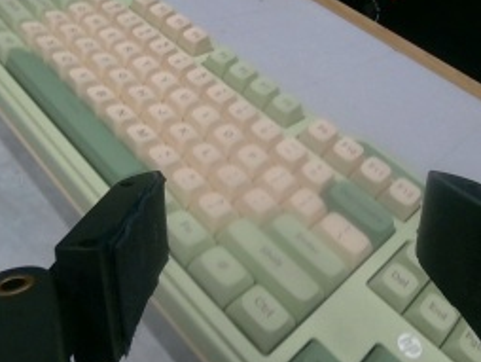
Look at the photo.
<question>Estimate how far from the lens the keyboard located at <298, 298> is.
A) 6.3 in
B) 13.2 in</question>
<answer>A</answer>
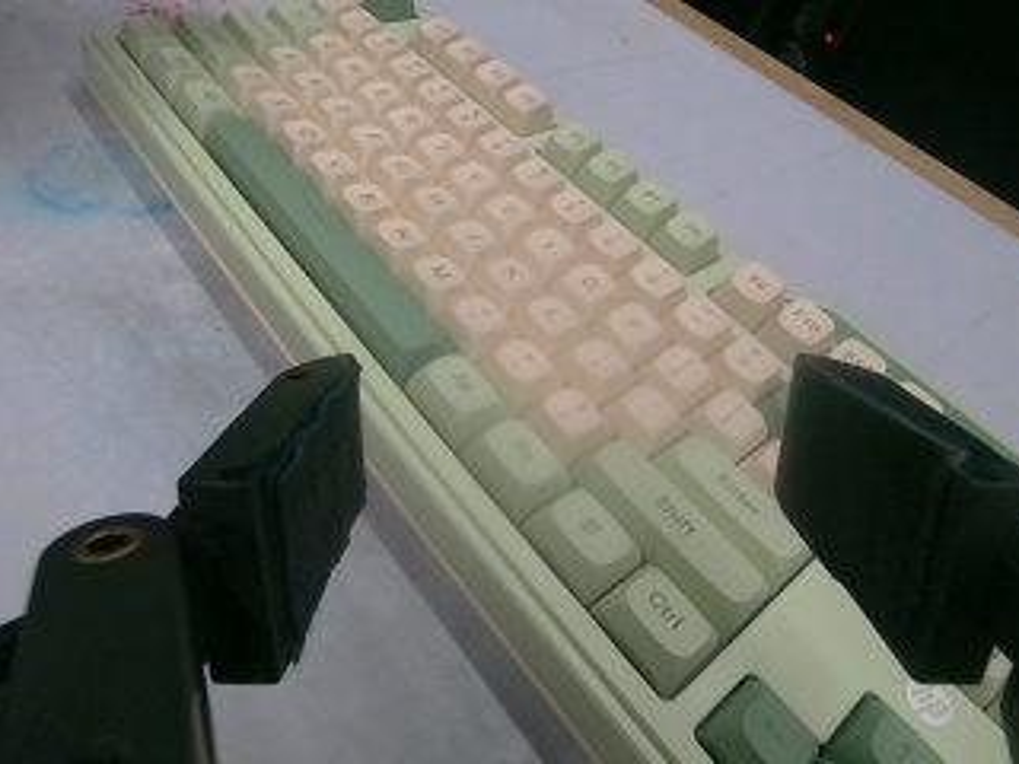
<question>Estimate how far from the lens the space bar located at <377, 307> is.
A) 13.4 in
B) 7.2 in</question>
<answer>B</answer>
